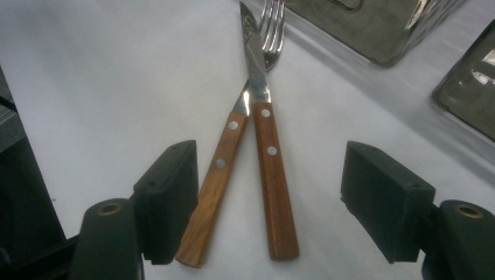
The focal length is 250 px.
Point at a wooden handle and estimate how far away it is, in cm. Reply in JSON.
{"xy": [192, 253], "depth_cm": 14.1}
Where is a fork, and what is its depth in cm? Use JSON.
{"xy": [196, 238], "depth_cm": 14.4}
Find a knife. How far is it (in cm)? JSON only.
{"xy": [279, 218], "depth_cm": 14.1}
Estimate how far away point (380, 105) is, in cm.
17.2
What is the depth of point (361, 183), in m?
0.085
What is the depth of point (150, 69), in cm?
21.8
